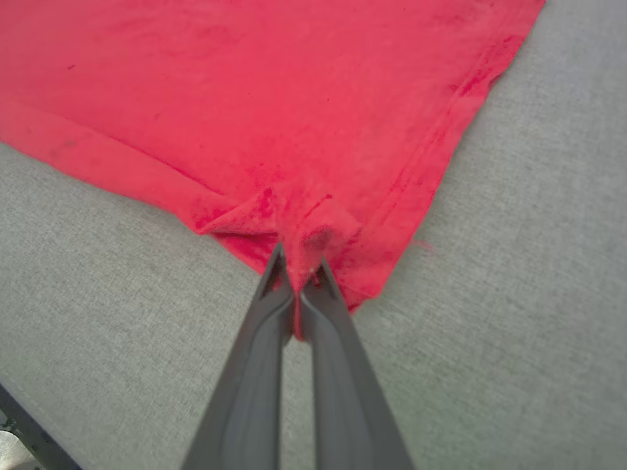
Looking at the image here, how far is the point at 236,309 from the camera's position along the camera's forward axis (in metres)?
0.151

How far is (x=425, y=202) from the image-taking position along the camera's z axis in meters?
0.161

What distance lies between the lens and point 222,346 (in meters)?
0.148

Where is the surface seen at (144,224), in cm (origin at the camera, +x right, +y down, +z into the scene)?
(-9.1, -0.6, 16.8)

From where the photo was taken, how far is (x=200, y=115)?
18.4cm

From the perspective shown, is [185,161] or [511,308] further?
[185,161]

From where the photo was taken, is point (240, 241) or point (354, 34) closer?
point (240, 241)

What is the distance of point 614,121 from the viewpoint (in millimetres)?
182

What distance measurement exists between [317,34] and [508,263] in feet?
0.564

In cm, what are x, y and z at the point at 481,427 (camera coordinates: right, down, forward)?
(6.8, 7.9, 13.3)

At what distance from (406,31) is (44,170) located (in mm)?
241

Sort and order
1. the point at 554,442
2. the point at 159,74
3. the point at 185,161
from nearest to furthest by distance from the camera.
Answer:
the point at 554,442, the point at 185,161, the point at 159,74

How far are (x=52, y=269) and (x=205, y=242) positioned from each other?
90mm

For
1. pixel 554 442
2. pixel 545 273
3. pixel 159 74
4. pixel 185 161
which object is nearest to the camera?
pixel 554 442

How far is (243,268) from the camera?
6.17 inches

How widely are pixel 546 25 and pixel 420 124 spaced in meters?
0.132

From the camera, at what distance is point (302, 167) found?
0.168m

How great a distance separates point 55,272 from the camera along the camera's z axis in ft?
0.543

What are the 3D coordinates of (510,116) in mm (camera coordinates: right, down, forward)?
(109, -66, 182)

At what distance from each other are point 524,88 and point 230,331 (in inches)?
8.35

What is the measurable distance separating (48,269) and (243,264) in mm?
112

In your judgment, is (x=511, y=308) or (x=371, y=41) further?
(x=371, y=41)

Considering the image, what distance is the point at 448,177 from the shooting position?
168 millimetres
